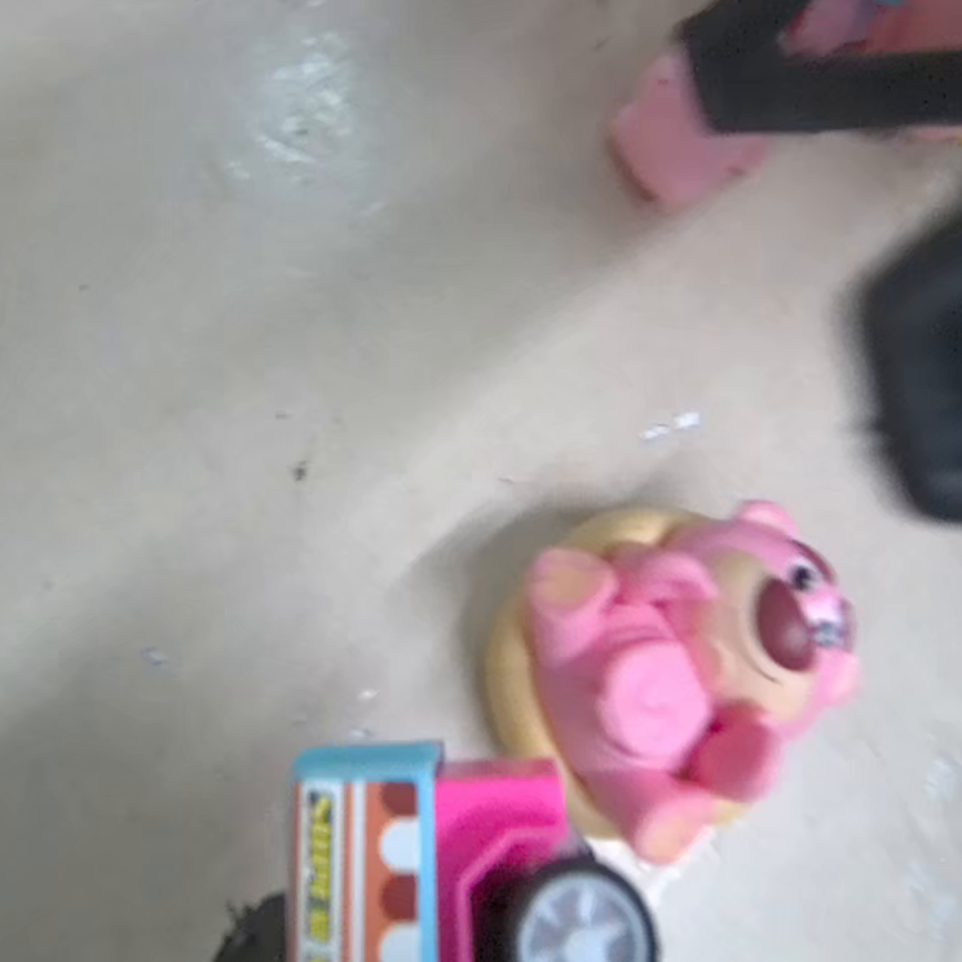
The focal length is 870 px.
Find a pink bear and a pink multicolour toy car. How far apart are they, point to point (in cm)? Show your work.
Pink bear: pixel (689, 639), depth ≈ 13.9 cm
Pink multicolour toy car: pixel (475, 952), depth ≈ 7.6 cm
Difference in the image plane ≈ 3.7 cm
Depth difference = 13.9 - 7.6 = 6.3 cm
Total distance = sqrt(difference in the image plane^2 + depth difference^2) = sqrt(3.7^2 + 6.3^2) = 7.3 cm
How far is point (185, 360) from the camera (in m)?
0.158
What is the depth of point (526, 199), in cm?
19.0
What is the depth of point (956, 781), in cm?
18.7
